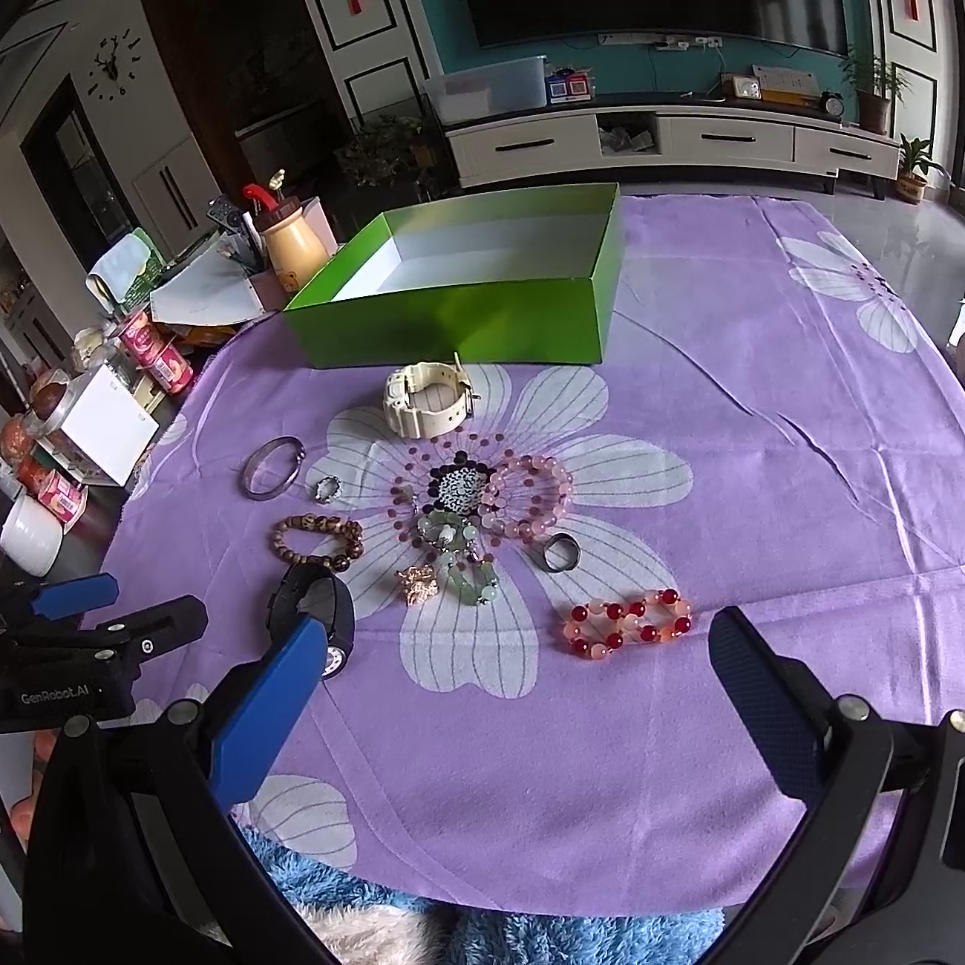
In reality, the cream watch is 0.06m wide.
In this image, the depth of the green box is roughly 0.29m.
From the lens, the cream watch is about 0.30m away.
